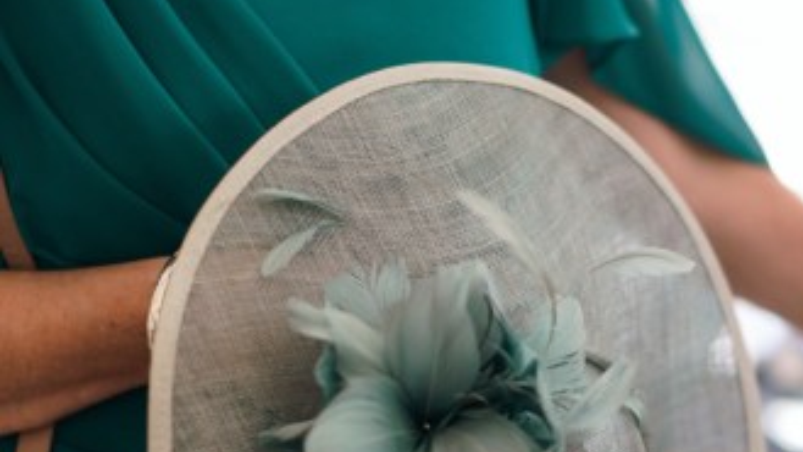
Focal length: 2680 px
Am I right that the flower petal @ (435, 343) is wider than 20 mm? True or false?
true
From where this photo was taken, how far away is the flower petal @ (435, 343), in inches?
roughly 47.5 in
